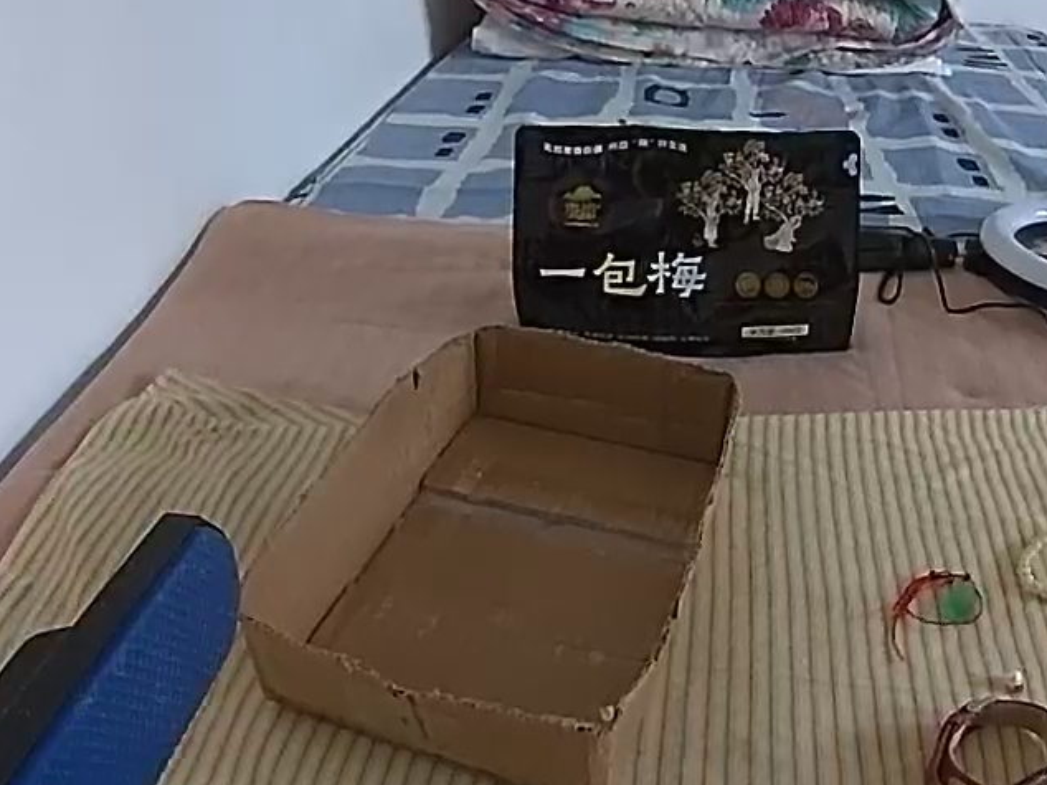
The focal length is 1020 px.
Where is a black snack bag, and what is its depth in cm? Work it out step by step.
Location: (648, 238)
Edges: (514, 233), (856, 244)
Size in pixels = sqrt((856 - 514)^2 + (244 - 233)^2) = 342 px
Real size ≈ 23.2 cm
Distance from the camera = focal length * real size / size in pixels = 1020 * 23.2 / 342 = 69.2 cm
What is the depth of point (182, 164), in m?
0.77
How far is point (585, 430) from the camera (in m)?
0.59
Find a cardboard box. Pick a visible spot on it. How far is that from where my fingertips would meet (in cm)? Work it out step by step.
Where the fingertips would meet: at (645, 506), depth ≈ 13.1 cm
Cardboard box: at (474, 589), depth ≈ 47.6 cm
Ahead = object depth - fingertip depth = 47.6 - 13.1 = 34.5 cm
Right of the fingertips ≈ -8.5 cm
Down from the fingertips ≈ 13.6 cm
Distance = sqrt(ahead^2 + right^2 + down^2) = sqrt(34.5^2 + (-8.5)^2 + 13.6^2) = 38.0 cm
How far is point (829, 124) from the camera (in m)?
1.22
